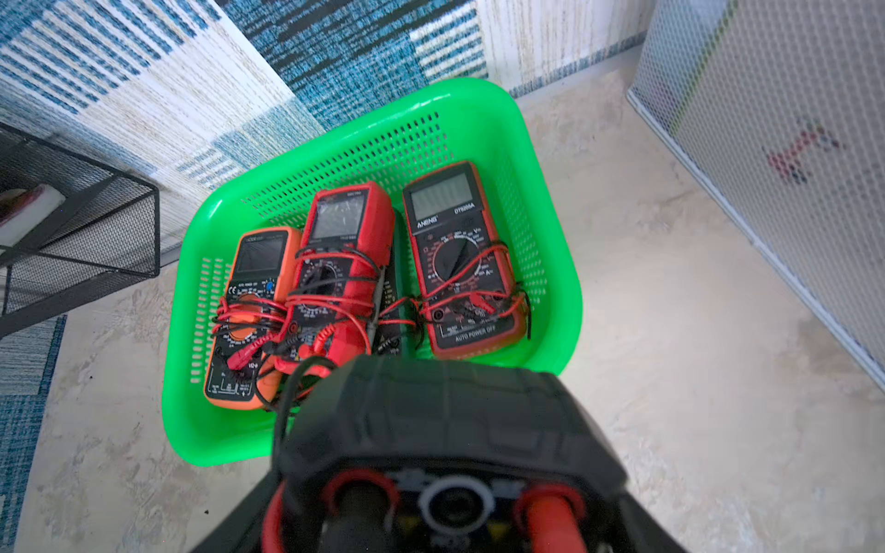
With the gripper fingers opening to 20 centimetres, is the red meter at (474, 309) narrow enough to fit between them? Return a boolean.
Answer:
true
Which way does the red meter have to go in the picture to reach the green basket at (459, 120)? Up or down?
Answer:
up
